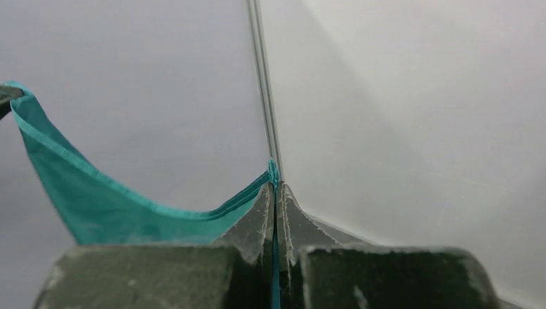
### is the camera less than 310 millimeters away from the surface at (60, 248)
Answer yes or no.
no

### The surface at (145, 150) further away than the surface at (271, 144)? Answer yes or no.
no

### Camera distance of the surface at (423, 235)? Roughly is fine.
about 739 millimeters

